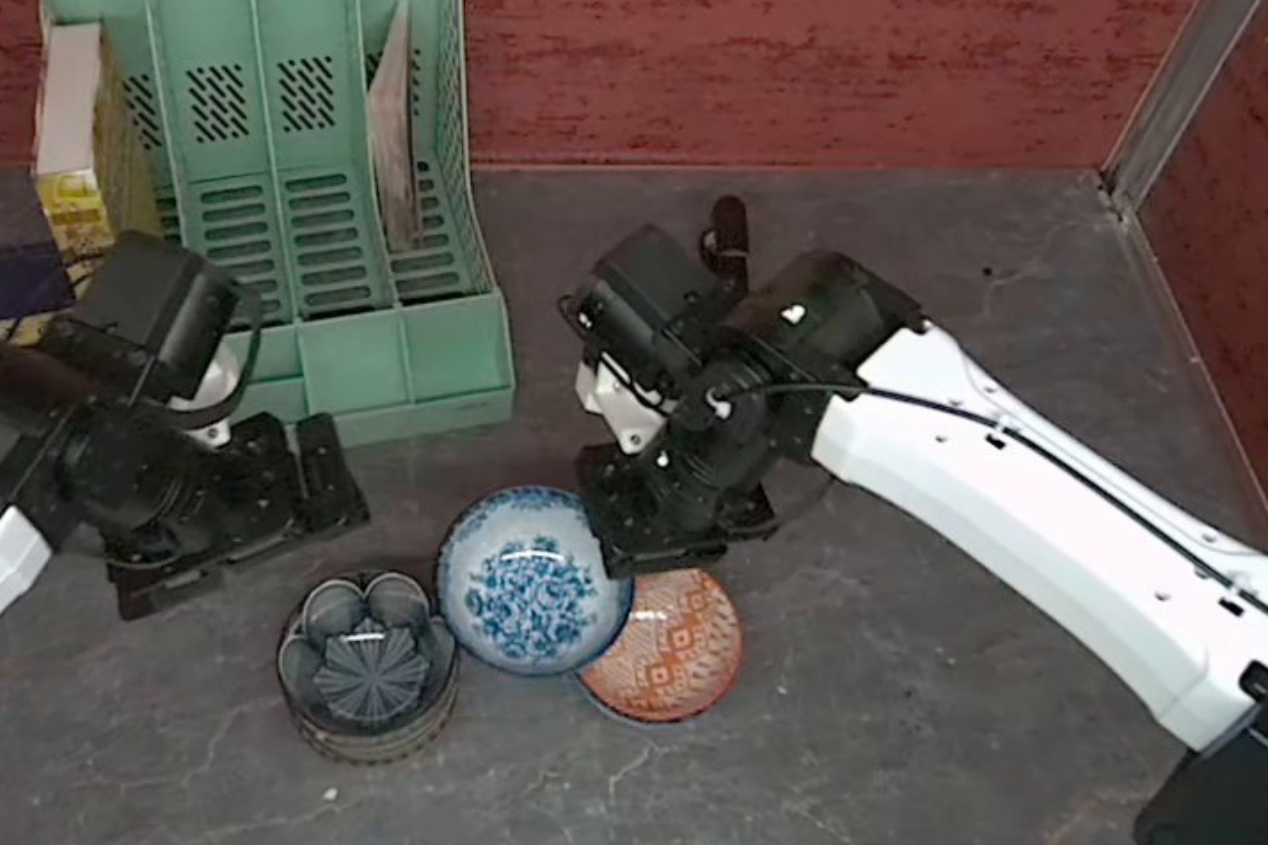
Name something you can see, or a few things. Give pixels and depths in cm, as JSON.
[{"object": "white green lattice bowl", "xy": [384, 751], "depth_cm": 80.9}, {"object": "thin book in organizer", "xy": [400, 148], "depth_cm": 112.5}]
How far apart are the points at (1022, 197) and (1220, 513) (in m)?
0.345
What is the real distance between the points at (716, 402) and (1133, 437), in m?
0.677
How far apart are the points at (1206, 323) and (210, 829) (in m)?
0.954
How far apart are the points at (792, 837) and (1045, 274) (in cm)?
57.5
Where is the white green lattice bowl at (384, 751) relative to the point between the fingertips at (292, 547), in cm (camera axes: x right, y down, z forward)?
4.8, 14.4, 7.7
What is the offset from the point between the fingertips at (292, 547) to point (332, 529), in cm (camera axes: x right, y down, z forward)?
3.3, -2.8, -9.6
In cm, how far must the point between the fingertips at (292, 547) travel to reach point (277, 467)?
10.7
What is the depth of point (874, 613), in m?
0.955
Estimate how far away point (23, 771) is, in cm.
87.4
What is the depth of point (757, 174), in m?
1.250
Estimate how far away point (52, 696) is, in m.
0.909
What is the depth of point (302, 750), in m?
0.839
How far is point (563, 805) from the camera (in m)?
0.861
